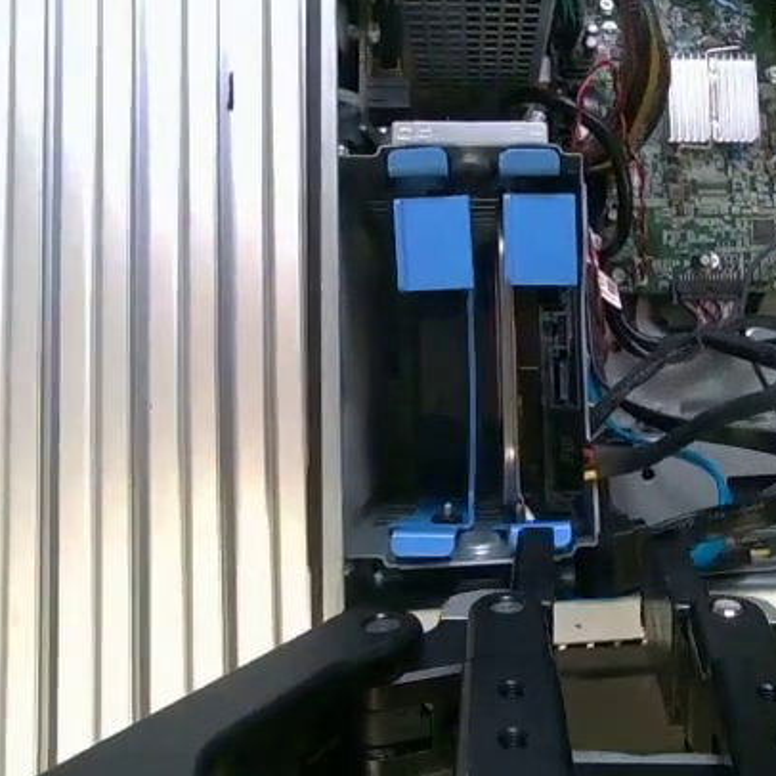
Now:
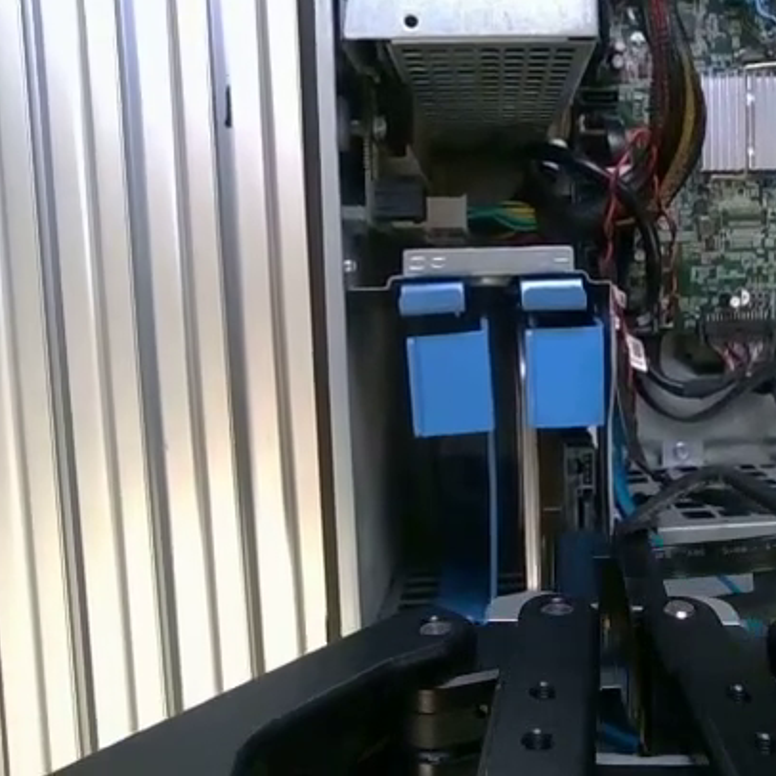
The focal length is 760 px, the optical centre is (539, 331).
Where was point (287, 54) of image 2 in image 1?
[289, 39]
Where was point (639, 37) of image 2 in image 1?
[610, 24]
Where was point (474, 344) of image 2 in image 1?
[456, 209]
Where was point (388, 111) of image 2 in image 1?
[382, 25]
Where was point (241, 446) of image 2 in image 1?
[227, 402]
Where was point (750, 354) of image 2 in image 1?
[721, 312]
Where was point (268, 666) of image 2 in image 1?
[243, 629]
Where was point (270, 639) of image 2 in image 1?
[246, 601]
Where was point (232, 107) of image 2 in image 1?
[235, 85]
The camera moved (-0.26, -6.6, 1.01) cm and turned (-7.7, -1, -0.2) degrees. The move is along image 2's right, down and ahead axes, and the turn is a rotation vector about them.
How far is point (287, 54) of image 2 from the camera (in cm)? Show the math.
Match in image 1: (289, 39)
Lens distortion: small
With the camera's turn undone = (289, 39) rotated by (7.7, 1, 0.2) degrees = (289, -84)
Disparity in y = -84 − 54 = -138 px
Pixels from centre = -84 − 331 = -415 px
Depth = (focal length × move down − pixels from centre × move ahead) / disparity = (760 × (-6.6) − (-415) × 1.01) / (-138) = (-5016 − (-419.15)) / (-138) = -4596.85 / (-138) = 33.3 cm
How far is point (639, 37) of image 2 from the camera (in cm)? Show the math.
Match in image 1: (610, 24)
Lens distortion: small
With the camera's turn undone = (610, 24) rotated by (7.7, 1, 0.2) degrees = (630, -103)
Disparity in y = -103 − 37 = -140 px
Pixels from centre = -103 − 331 = -434 px
Depth = (focal length × move down − pixels from centre × move ahead) / disparity = (760 × (-6.6) − (-434) × 1.01) / (-140) = (-5016 − (-438.34)) / (-140) = -4577.66 / (-140) = 32.7 cm
